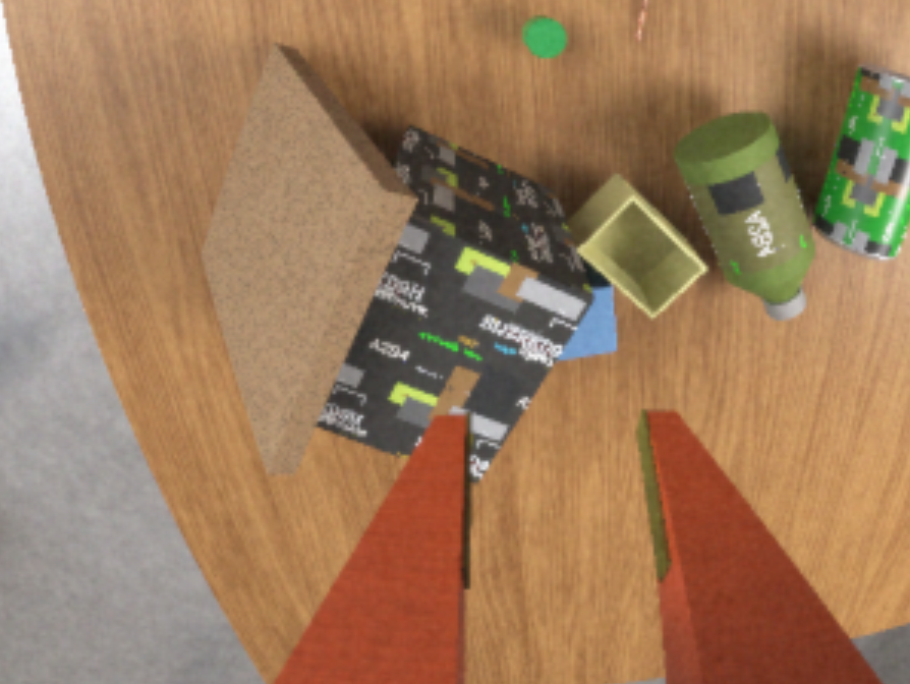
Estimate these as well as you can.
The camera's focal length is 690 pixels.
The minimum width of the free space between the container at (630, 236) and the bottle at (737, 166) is 1.1cm.
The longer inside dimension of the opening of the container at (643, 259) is 6.7cm.
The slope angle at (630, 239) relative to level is 0°.
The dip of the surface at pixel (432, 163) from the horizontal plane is 90°.
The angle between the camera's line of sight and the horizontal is 59°.
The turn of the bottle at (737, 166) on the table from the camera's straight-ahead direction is 32°.
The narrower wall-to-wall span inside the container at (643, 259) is 4.4cm.
